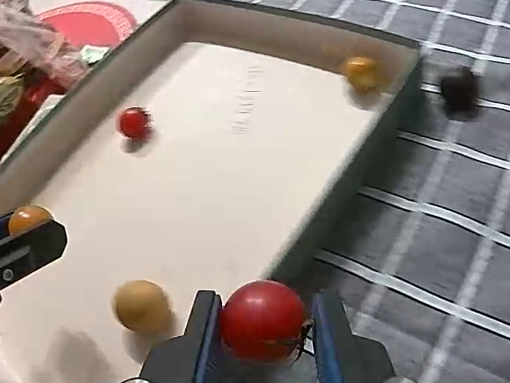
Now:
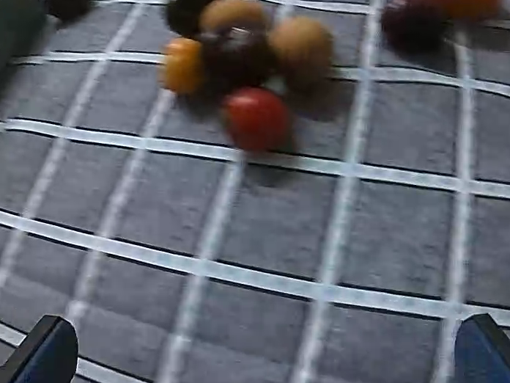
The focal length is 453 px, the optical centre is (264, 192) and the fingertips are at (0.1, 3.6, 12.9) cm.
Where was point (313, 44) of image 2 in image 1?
out of view
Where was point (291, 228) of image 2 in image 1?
out of view
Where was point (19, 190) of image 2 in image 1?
[451, 279]
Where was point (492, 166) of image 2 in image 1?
out of view
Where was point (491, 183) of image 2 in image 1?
out of view
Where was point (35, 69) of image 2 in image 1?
[438, 155]
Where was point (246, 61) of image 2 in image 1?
out of view
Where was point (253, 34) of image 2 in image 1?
out of view
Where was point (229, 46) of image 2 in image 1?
out of view
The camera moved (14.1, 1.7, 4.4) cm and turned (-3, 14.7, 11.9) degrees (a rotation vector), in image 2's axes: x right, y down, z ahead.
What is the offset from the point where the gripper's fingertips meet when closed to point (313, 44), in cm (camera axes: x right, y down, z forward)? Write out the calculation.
Match in image 1: out of view, so can't triangulate
Depth ≈ 15.4 cm
Right of the camera ≈ 1.8 cm
Down from the camera ≈ -5.2 cm
From the fingertips = (right, down, depth) − fingertips = (1.8, -5.2, 15.4) − (0.1, 3.6, 12.9) = (1.7, -8.8, 2.5) cm
Is that point where the fingertips would close? no
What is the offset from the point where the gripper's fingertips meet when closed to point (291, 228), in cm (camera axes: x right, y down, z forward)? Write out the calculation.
Match in image 1: out of view, so can't triangulate
Depth ≈ 14.3 cm
Right of the camera = (x − centre x) × depth ÷ focal length = (291 − 264) × 14.3 ÷ 453 = 0.9 cm
Down from the camera = (y − centre y) × depth ÷ focal length = (228 − 192) × 14.3 ÷ 453 = 1.1 cm
From the fingertips = (right, down, depth) − fingertips = (0.9, 1.1, 14.3) − (0.1, 3.6, 12.9) = (0.8, -2.5, 1.4) cm
Is that point where the fingertips would close? no
